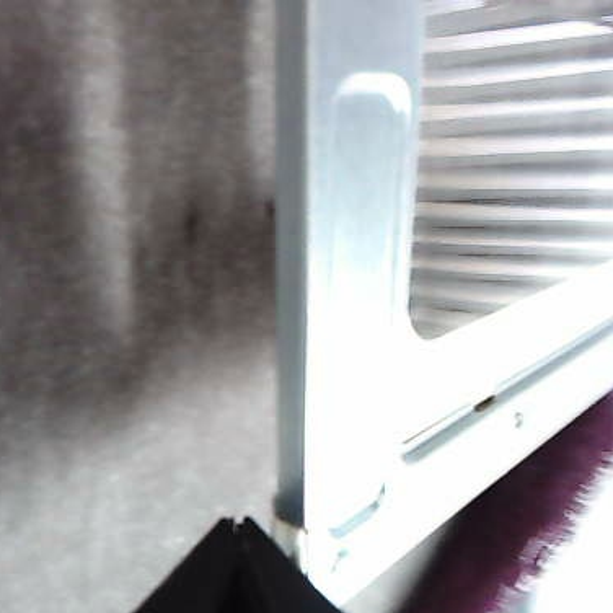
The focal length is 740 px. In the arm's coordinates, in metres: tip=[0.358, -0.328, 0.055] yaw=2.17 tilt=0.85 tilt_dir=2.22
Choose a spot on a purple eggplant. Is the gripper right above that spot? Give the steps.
Purple eggplant: pixel (519, 524)
Going straight down, the gripper lands at: (92, 501)
Error right in the picture ≈ 0.182 m
Error up in the picture ≈ -0.071 m
Picture right, in the arm's axes = (cos(yaw), sin(yaw)) = (cos(2.17), sin(2.17)) = (-0.564, 0.826)
Picture up, in the arm's axes = (-sin(yaw), cos(yaw)) = (-0.826, -0.564)
Move = error right × picture right + error up × picture up = 0.182 × (-0.564, 0.826) + (-0.071) × (-0.826, -0.564) = (-0.044, 0.190) m
Goal = tip + move = (0.358, -0.328) + (-0.044, 0.190) = (0.314, -0.138) m
Length of the move = √((-0.044)² + 0.190²) = 0.195 m
Lined up (within 0.02 m)? 0.195 ≥ 0.02, so no
